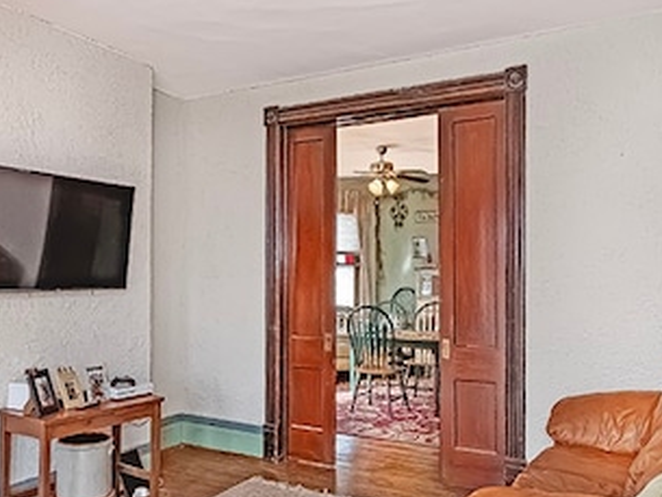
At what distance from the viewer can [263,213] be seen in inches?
203

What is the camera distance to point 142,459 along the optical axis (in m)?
4.62

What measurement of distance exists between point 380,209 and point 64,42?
6.71 meters

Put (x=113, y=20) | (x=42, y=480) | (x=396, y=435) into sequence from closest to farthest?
1. (x=42, y=480)
2. (x=113, y=20)
3. (x=396, y=435)

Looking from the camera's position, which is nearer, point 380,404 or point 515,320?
point 515,320

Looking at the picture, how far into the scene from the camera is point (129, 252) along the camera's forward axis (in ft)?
14.1

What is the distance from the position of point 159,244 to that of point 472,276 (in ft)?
8.17

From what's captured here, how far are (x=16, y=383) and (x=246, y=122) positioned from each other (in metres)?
2.66

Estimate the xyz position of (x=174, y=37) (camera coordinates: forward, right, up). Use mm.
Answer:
(4099, -956, 1269)

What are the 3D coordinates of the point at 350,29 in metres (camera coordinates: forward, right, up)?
(4.04, 0.10, 1.27)

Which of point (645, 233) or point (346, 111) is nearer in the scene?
point (645, 233)

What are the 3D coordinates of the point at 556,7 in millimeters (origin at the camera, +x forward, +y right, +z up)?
(3830, 1191, 1285)

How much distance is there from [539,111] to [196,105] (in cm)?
268

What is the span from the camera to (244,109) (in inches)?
208

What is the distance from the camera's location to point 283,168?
5.11m

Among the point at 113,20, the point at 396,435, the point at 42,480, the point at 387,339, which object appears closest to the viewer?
the point at 42,480

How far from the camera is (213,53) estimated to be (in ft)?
14.5

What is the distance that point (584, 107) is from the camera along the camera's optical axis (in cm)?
410

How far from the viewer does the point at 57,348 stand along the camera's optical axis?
12.7 feet

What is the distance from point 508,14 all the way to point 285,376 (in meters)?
2.86

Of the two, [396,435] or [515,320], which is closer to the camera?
[515,320]

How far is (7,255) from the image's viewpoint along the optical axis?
349cm

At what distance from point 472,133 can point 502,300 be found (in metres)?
1.09
